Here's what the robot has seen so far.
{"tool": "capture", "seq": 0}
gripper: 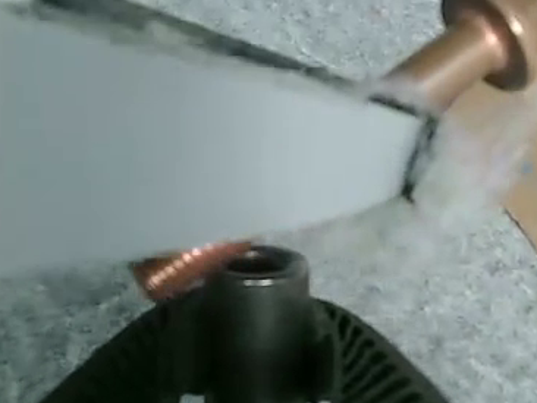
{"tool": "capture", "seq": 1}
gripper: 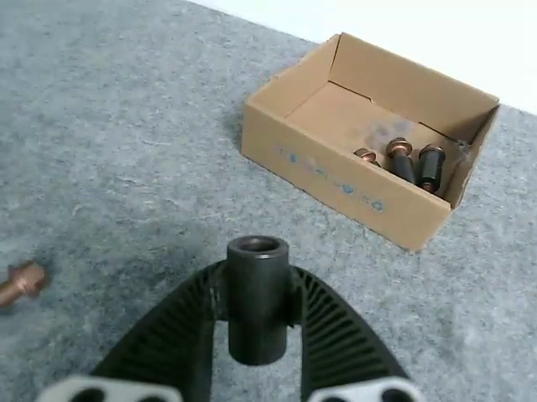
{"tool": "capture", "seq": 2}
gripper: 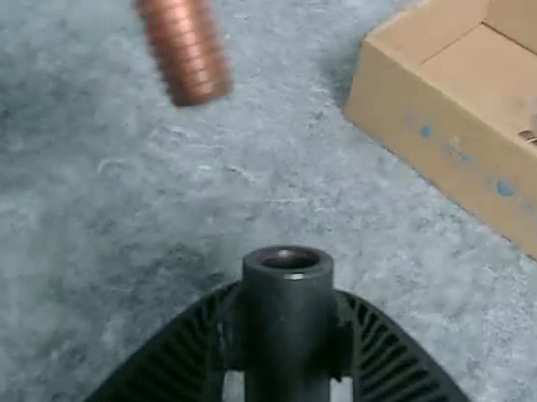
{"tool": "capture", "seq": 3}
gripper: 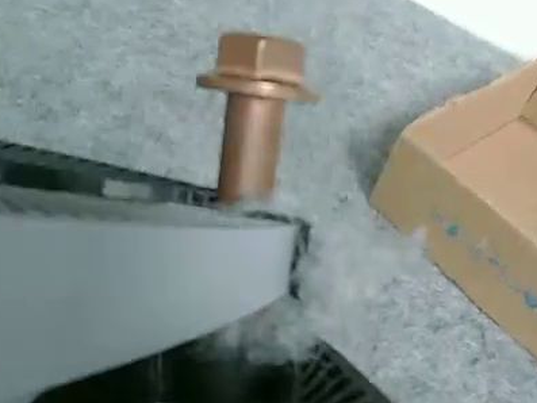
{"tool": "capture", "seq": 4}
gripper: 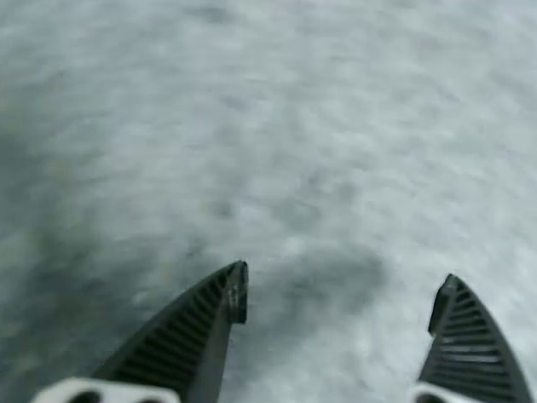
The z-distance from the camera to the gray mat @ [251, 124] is 14.5 centimetres.
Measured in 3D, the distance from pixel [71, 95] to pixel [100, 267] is 6.6 centimetres.
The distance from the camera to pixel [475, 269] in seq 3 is 28.0 centimetres.
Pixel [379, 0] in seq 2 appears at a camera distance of 36.6 centimetres.
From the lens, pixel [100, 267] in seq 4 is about 13.6 centimetres away.
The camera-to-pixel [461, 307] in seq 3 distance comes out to 28.4 centimetres.
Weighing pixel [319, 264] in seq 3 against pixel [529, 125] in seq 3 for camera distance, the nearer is pixel [319, 264] in seq 3.
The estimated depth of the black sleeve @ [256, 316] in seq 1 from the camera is 11.4 centimetres.
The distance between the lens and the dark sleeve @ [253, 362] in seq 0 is 11.3 centimetres.
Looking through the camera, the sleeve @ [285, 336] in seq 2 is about 11.3 centimetres away.
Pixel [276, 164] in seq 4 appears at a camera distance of 14.3 centimetres.
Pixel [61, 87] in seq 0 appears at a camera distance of 5.4 centimetres.
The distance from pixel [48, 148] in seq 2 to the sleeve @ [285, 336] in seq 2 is 18.0 centimetres.
